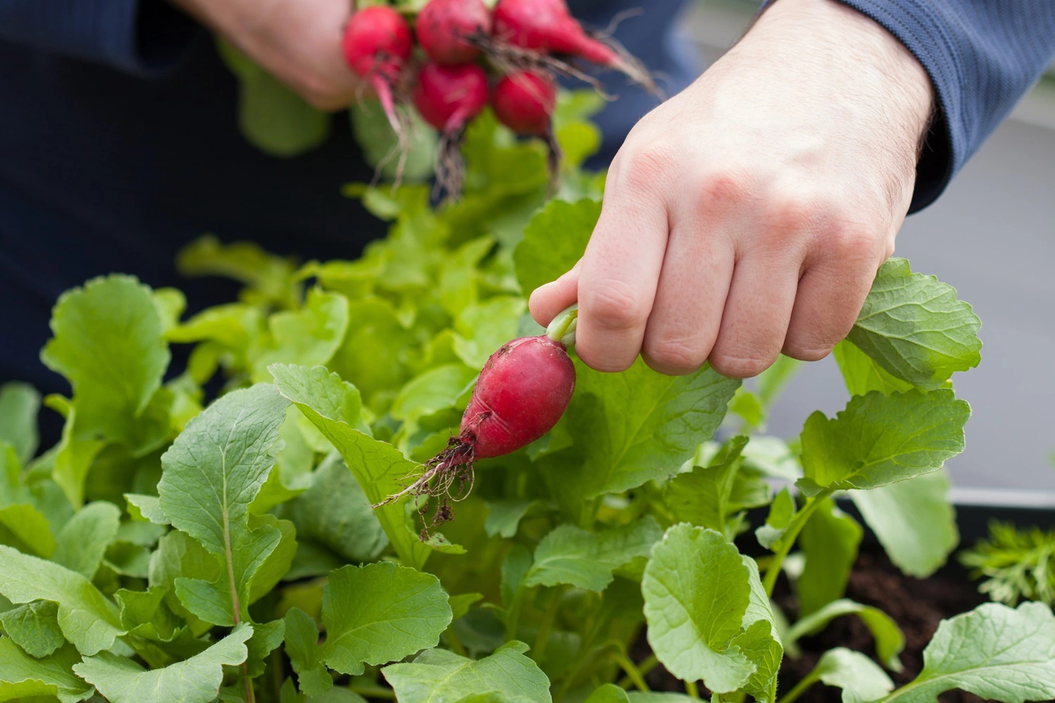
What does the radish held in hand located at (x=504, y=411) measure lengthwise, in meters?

About 0.083 m.

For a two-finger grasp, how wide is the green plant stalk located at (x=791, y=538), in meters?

About 0.004 m.

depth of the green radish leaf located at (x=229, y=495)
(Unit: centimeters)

About 40.0 cm.

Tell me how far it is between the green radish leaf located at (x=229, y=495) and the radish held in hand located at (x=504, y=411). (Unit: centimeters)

About 8.9 cm.

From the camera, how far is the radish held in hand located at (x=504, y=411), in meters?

About 0.390 m.

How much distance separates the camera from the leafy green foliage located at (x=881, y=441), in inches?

About 15.9 in.

